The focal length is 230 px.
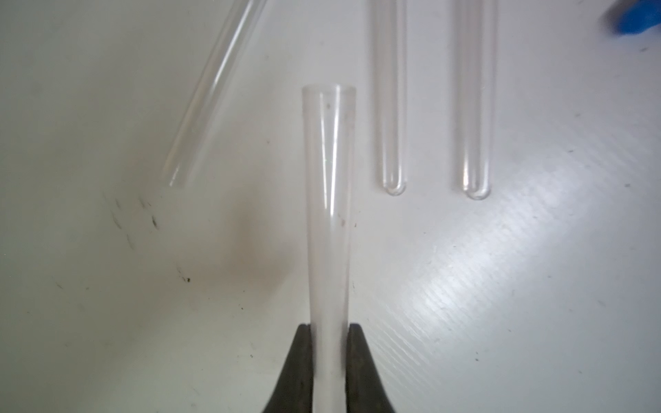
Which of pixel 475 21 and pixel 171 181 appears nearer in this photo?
pixel 475 21

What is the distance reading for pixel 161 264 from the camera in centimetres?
16.6

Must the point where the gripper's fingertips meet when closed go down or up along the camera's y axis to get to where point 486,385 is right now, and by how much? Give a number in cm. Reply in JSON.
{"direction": "down", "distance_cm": 5.8}

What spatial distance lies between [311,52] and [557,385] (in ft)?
0.815

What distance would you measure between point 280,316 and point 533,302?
0.528 ft

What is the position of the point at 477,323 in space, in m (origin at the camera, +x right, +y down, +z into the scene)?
(0.094, 0.069, 0.146)

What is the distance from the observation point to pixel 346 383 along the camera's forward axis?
70 millimetres

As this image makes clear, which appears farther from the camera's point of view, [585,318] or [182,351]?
[182,351]

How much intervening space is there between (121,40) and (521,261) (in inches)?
11.43

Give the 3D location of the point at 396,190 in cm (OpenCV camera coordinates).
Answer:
(4.2, -0.9, 14.4)

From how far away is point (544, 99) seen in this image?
0.430 feet

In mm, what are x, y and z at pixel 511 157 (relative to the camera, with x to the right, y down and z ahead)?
(107, -27, 135)

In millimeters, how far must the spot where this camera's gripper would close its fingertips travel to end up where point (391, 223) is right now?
76

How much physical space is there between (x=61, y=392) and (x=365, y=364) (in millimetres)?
273

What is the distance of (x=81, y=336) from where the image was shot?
179 mm

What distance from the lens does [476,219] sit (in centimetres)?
14.0

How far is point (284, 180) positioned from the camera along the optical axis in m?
0.151

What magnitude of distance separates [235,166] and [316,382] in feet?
0.405

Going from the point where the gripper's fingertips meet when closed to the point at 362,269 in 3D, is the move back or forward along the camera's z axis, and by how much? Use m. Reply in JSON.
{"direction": "forward", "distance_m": 0.056}

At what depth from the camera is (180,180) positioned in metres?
0.159

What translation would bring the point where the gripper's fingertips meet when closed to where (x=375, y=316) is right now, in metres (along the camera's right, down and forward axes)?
(0.030, 0.018, 0.057)

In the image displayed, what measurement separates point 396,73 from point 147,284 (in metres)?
0.218

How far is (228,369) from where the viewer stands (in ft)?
0.551

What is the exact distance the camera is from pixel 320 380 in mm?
92

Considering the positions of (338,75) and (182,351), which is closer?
(338,75)
